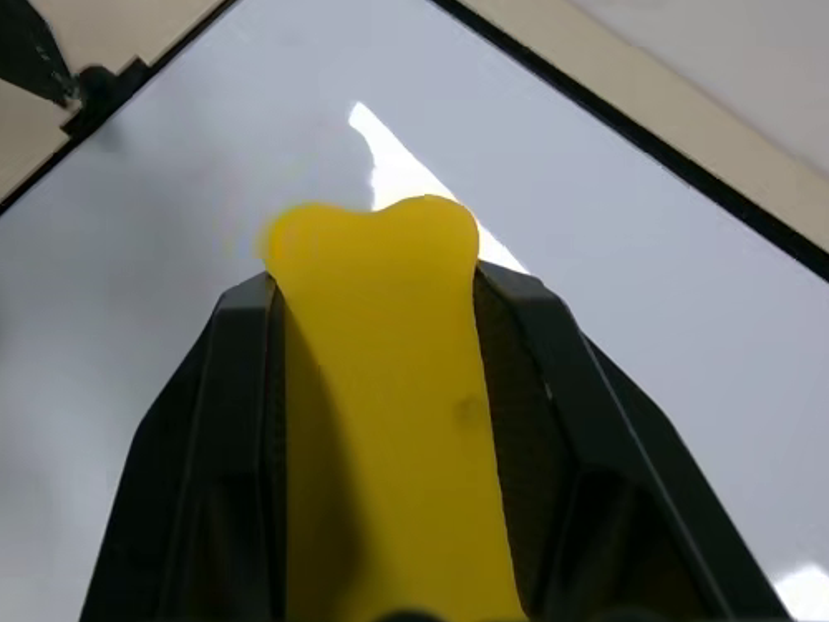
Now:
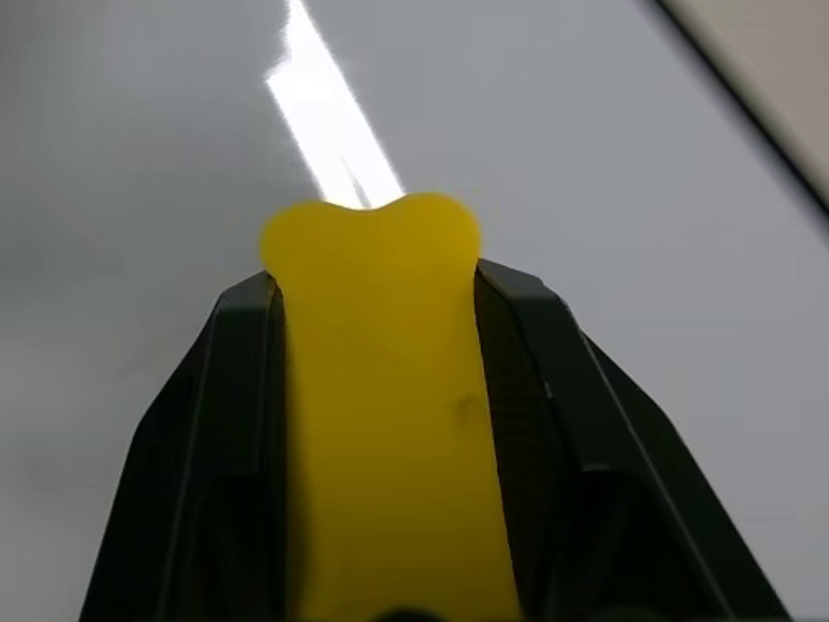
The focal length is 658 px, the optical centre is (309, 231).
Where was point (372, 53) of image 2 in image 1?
hidden
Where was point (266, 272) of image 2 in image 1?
on the gripper
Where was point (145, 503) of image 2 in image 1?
on the gripper
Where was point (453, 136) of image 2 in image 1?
hidden
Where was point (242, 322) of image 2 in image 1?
on the gripper
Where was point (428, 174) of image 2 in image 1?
hidden
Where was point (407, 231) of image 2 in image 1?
moved
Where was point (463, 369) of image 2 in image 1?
moved
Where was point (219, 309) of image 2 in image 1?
on the gripper
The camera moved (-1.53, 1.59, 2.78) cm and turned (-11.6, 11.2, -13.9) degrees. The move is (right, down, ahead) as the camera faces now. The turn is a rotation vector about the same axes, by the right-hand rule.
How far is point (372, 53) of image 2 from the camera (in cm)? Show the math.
Same point in image 1: hidden, so can't triangulate
Estimated depth ≈ 12.8 cm
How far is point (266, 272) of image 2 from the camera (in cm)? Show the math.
Same point in image 1: it moves with the camera, so can't triangulate
Estimated depth ≈ 9.3 cm
